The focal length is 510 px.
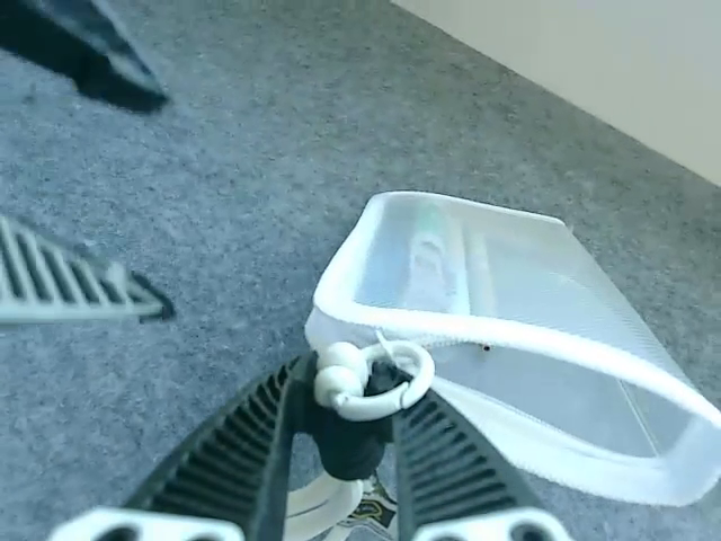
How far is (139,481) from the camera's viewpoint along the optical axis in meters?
0.218

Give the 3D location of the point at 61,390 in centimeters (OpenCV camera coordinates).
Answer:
(-14.5, 5.5, 23.6)

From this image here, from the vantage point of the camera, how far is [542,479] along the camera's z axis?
24.8 centimetres

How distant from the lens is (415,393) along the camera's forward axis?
10.9 centimetres

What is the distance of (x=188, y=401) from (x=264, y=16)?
0.382 metres

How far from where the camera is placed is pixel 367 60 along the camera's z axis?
0.462 meters

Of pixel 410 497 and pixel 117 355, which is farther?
pixel 117 355

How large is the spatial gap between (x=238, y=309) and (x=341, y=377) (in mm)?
177

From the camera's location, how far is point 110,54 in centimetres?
11.5

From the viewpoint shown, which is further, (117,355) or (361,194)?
(361,194)

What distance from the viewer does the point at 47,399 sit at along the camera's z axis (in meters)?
0.233

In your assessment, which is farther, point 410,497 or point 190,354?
point 190,354

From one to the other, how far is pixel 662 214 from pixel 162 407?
377 millimetres

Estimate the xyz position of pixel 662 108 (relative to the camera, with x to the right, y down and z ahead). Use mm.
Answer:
(246, -138, 434)

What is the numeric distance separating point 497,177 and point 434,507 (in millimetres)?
338

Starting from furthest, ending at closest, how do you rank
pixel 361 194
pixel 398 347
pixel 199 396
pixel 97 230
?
1. pixel 361 194
2. pixel 97 230
3. pixel 199 396
4. pixel 398 347

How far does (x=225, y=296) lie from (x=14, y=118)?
0.208 m

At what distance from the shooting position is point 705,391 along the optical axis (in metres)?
0.298

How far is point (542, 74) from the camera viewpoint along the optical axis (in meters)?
0.480

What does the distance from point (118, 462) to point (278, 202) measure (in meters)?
0.177

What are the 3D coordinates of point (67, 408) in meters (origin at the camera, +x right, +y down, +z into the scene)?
(-0.140, 0.062, 0.231)

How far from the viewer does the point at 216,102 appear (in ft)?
1.272

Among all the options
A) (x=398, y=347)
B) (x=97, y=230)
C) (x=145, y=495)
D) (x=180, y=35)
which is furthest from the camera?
(x=180, y=35)
